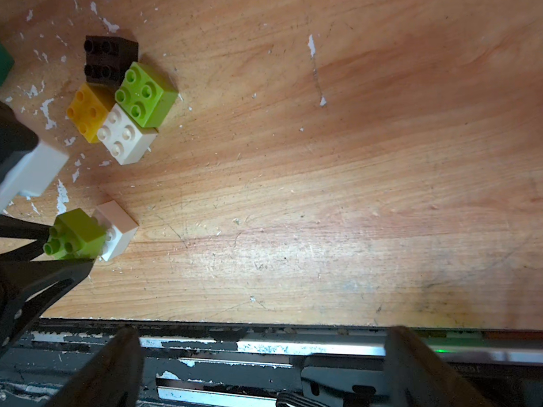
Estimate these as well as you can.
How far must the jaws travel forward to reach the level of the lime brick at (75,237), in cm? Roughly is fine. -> Something like 11 centimeters.
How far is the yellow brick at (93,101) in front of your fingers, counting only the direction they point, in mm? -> About 163 millimeters along the axis.
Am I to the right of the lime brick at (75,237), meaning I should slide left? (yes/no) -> Yes
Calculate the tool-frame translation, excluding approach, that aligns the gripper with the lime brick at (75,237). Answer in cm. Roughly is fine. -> You'd move 14 centimeters to the left and 5 centimeters down.
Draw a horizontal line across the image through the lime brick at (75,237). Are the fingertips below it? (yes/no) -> Yes.
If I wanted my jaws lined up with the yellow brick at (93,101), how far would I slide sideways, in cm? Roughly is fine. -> Estimate: 13 centimeters to the left.
